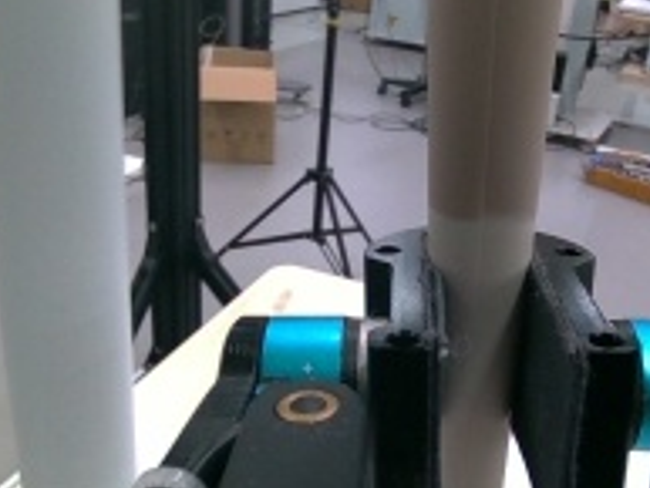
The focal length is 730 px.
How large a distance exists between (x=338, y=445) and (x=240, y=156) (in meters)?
2.860

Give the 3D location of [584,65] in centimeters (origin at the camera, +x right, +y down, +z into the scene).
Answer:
(132.8, -91.2, 362.9)

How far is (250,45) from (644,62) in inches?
90.41

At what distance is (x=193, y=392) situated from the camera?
1.866 ft

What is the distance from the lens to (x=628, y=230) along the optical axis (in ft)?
8.438

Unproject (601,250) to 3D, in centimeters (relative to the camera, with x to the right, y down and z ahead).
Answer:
(93.6, 2.3, 238.8)

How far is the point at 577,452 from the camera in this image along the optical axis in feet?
0.251

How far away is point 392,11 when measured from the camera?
512.5 cm

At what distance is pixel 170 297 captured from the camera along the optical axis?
5.041 feet

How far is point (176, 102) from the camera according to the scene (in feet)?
4.505

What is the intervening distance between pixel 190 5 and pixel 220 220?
1.138 metres

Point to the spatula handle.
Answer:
[479, 193]

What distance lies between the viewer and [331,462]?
2.46 inches

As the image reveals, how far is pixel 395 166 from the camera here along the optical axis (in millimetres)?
2984
